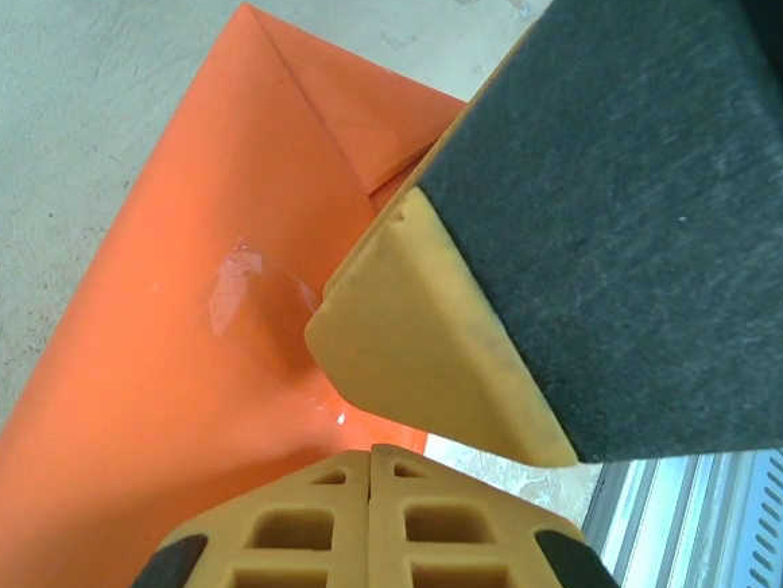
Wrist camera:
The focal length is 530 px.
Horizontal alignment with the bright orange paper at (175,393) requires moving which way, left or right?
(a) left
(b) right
a
